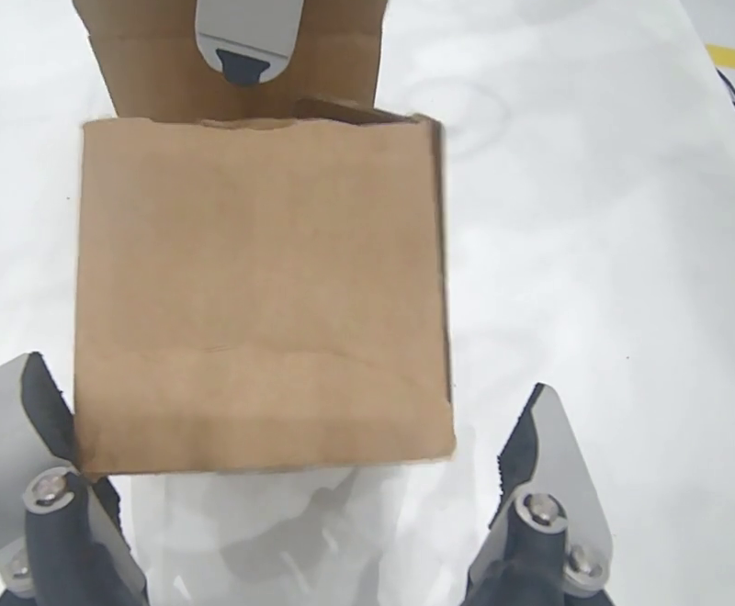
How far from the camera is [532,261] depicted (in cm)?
22.8

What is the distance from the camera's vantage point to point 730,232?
261 millimetres

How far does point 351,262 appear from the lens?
0.340ft

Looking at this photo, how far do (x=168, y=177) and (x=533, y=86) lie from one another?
10.41 inches

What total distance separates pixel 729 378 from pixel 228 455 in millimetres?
232

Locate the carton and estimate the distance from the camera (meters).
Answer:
(260, 288), 0.098 meters

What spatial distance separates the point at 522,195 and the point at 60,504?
0.244 metres

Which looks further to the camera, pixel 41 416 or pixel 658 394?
pixel 658 394

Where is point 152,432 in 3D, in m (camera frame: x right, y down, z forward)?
(-0.045, 0.027, 0.085)

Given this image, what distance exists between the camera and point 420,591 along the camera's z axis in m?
0.144

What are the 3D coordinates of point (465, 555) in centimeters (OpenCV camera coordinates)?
(3.6, 9.1, 15.3)

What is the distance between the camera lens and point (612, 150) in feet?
0.916

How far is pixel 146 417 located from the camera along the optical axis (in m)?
0.086

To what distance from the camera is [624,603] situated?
0.154 m

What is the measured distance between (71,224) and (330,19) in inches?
5.86

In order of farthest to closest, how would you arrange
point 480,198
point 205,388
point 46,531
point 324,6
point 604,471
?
point 480,198 > point 604,471 > point 324,6 > point 205,388 > point 46,531

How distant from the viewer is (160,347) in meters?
0.090

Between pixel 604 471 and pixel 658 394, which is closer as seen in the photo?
pixel 604 471
